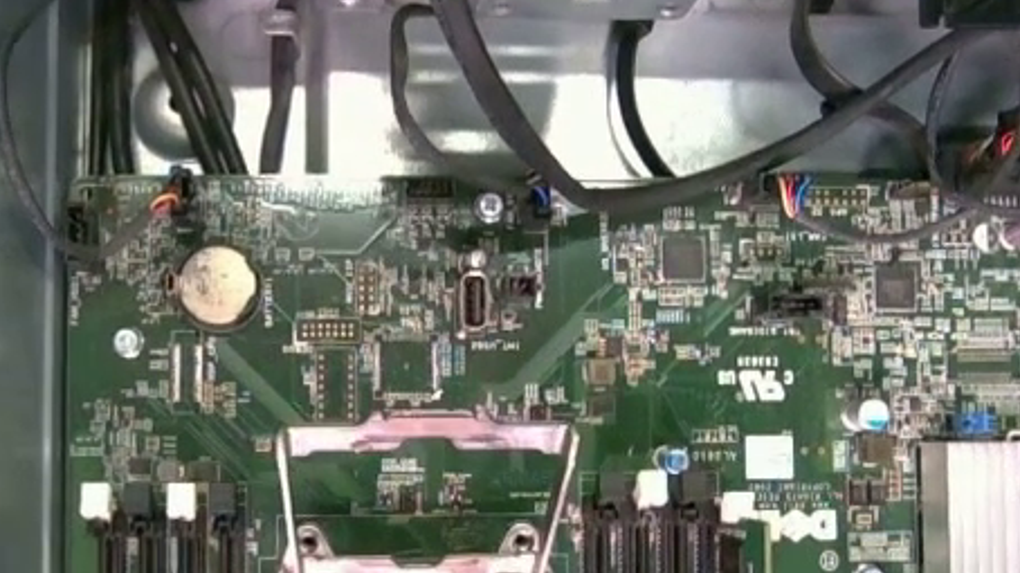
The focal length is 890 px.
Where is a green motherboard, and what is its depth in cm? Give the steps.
Location: (693, 396)
Endpoints: (66, 541), (920, 549)
Size in pixels = √((920 − 66)² + (549 − 541)²) = 854 px
Actual size ≈ 22.6 cm
Distance from the camera = focal length × actual size ÷ size in pixels = 890 × 22.6 ÷ 854 = 23.6 cm
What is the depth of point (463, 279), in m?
0.223
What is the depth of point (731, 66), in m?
0.253
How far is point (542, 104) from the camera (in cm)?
25.2
